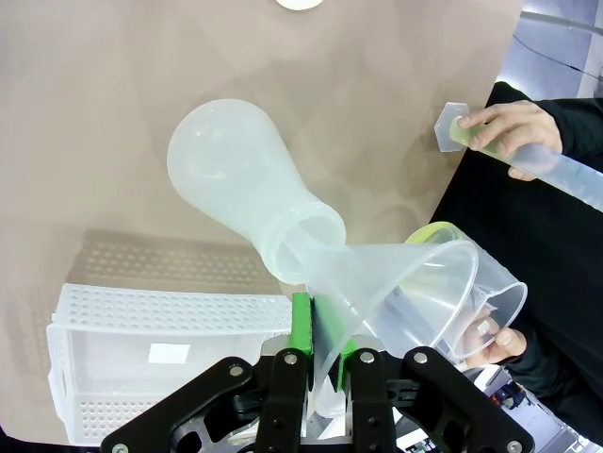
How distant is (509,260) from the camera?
45.1cm

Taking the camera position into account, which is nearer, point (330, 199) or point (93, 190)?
point (93, 190)

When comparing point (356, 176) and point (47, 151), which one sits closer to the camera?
point (47, 151)

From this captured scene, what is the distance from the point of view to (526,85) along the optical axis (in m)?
1.87

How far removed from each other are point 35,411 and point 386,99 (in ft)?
2.03

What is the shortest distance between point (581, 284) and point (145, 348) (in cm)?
58.1

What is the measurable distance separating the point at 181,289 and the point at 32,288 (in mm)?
167

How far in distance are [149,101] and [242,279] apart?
0.22m

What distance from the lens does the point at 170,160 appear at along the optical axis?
0.28m

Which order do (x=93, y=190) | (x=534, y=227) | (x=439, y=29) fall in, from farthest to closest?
(x=534, y=227) > (x=439, y=29) > (x=93, y=190)

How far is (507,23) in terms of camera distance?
0.38m

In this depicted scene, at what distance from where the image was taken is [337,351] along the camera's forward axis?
10.9 cm

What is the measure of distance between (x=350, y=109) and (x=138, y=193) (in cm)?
22.9

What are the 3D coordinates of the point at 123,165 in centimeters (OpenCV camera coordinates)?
(-15.6, -5.7, 26.5)

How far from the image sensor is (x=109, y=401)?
367 millimetres

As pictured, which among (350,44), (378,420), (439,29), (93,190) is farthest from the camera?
(439,29)

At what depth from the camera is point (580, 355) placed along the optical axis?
0.36m

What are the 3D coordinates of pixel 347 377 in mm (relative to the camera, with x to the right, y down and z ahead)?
(14, 45, 99)

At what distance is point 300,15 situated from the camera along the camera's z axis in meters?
0.27

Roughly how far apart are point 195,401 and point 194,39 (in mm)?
267

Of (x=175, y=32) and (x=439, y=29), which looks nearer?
(x=175, y=32)

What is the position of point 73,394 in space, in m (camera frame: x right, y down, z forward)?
(-0.301, 0.213, 0.339)

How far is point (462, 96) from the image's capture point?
408mm
